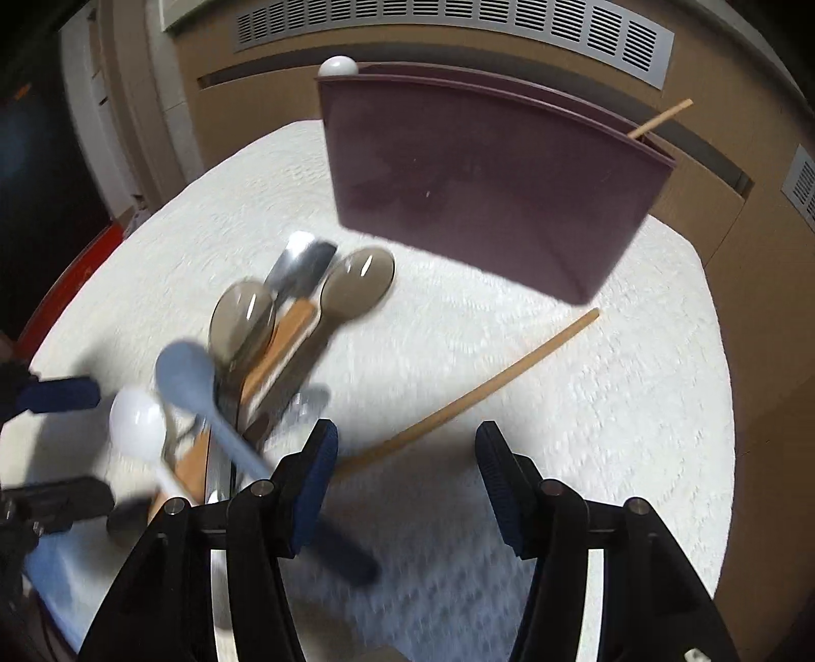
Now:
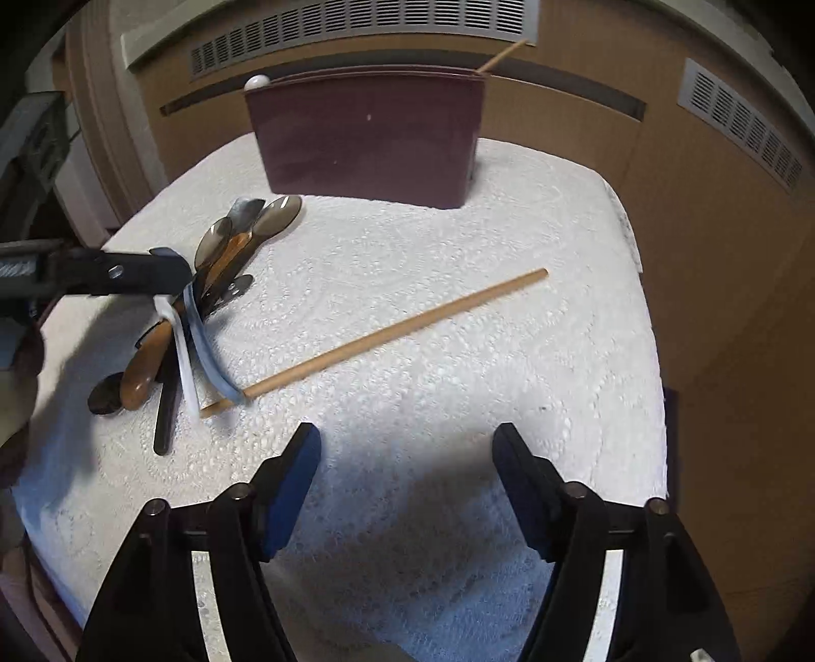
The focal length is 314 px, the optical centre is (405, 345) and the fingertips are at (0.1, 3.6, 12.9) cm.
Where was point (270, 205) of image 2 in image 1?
[346, 259]
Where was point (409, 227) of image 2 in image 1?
[539, 337]
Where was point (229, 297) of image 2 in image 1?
[297, 424]
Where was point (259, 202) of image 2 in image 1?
[327, 247]
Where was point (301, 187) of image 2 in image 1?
[382, 224]
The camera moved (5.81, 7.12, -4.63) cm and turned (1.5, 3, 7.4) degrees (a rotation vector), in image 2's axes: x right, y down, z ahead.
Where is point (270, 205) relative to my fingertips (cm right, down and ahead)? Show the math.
In image 1: (346, 259)
Lens distortion: too large to triangulate
Depth by eye ≈ 20.4 cm
Right of the camera ≈ -10.1 cm
Down from the camera ≈ -10.6 cm
From the fingertips = (right, down, depth) - fingertips = (-10.1, -10.6, 20.4) - (0.1, 3.6, 12.9) = (-10.2, -14.2, 7.5) cm
Is that point where the fingertips would close? no
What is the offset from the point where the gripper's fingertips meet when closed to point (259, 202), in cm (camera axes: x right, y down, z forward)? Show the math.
In image 1: (327, 247)
Lens distortion: too large to triangulate
Depth by eye ≈ 21.3 cm
Right of the camera ≈ -11.7 cm
Down from the camera ≈ -11.5 cm
From the fingertips = (right, down, depth) - fingertips = (-11.7, -11.5, 21.3) - (0.1, 3.6, 12.9) = (-11.8, -15.1, 8.4) cm
Is that point where the fingertips would close? no
